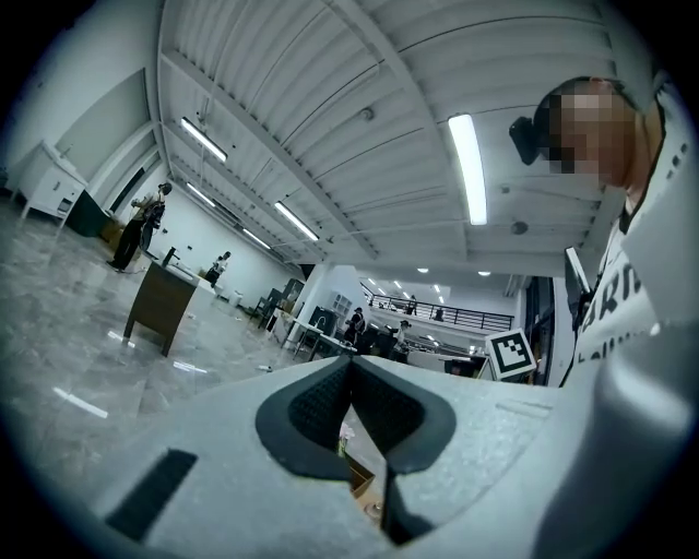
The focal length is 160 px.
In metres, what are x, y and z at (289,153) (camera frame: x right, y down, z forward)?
(-0.932, -1.855, 2.099)

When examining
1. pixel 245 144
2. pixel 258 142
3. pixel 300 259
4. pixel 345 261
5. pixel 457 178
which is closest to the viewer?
pixel 457 178

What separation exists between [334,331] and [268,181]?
4.014m

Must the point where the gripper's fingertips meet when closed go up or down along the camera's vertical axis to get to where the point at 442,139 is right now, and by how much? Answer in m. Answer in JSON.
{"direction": "up", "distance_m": 1.383}

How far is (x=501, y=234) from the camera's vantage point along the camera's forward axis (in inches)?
73.13

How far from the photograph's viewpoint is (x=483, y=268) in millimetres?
2319

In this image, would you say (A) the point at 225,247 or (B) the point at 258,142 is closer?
(B) the point at 258,142

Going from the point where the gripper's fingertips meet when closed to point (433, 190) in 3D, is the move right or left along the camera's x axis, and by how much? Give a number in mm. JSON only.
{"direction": "right", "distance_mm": 1034}

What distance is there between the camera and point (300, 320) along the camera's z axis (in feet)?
13.879

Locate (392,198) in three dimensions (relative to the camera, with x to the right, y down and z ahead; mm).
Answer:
(603, -1115, 2233)

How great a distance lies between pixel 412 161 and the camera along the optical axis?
5.291ft

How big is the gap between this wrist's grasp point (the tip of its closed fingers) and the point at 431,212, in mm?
2529

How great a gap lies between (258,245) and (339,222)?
11.758 ft

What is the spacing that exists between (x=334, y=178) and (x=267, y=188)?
1.835m

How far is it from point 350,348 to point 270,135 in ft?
12.228

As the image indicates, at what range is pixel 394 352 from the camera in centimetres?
352.1

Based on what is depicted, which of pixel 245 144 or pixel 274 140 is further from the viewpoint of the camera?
pixel 245 144

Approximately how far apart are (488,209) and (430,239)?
109.7 centimetres

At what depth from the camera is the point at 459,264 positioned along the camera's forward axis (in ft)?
8.566

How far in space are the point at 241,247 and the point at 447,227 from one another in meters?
5.726

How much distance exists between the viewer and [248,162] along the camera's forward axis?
253.1 cm

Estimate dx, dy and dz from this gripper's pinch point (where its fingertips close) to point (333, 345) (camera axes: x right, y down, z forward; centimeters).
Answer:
(-33.2, 126.8, 279.9)

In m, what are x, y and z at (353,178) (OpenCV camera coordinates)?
(0.032, -1.393, 2.185)

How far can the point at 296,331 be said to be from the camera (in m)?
4.081

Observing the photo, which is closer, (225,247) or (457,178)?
(457,178)

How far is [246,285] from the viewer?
16.225ft

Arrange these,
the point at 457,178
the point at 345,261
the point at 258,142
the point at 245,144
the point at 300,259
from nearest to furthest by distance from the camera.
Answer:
the point at 457,178, the point at 258,142, the point at 245,144, the point at 345,261, the point at 300,259
